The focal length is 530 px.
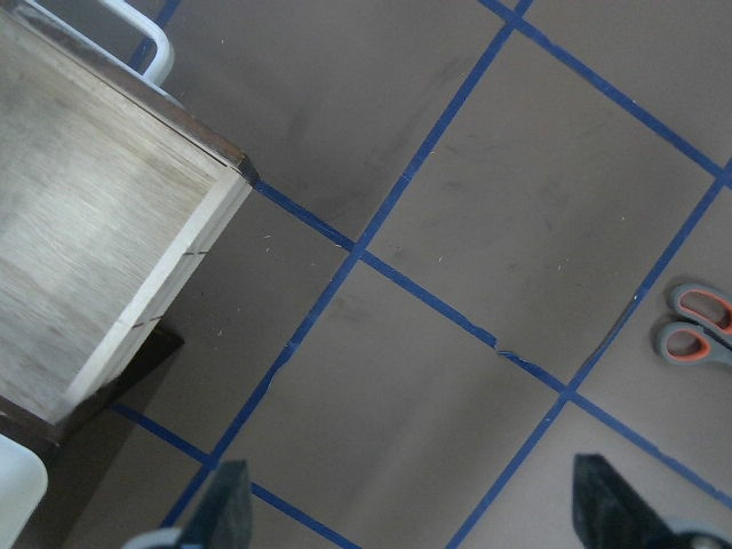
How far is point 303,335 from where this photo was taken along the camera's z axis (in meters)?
0.479

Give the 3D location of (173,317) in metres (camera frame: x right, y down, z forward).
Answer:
(-0.172, 0.036, 0.472)

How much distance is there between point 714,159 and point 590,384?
231 millimetres

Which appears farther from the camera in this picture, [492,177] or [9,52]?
[492,177]

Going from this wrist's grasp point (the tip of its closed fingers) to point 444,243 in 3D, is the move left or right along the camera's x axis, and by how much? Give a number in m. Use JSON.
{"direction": "right", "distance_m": 0.056}

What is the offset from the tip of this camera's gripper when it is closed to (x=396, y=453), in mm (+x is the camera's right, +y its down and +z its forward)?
(15, 107, 335)

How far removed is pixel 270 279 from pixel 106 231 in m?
0.155

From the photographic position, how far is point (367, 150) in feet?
1.511

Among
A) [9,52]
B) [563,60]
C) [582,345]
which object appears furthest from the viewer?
[582,345]

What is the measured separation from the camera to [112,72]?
280 mm

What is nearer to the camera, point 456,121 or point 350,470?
point 456,121

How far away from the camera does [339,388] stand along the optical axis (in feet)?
1.594

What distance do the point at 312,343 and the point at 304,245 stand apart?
0.292ft

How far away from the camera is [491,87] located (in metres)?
0.458

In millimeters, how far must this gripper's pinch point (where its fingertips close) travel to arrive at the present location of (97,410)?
227

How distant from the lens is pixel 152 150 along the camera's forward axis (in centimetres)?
34.4

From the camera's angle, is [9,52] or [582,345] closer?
[9,52]

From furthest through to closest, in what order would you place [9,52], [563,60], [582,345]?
[582,345] > [563,60] > [9,52]

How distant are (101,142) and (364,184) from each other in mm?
209

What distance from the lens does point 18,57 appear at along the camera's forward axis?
33.6 cm

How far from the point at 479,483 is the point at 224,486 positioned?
1.394ft

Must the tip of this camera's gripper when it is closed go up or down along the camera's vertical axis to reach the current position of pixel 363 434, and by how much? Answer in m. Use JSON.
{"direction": "down", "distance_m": 0.088}

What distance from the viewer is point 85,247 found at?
0.343 m

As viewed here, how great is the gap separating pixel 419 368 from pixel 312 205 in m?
0.176

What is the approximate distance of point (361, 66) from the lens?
45.2 cm

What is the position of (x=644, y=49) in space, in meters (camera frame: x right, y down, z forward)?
(0.240, -0.197, 0.459)

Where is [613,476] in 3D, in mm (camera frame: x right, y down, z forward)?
(60, 49, 130)
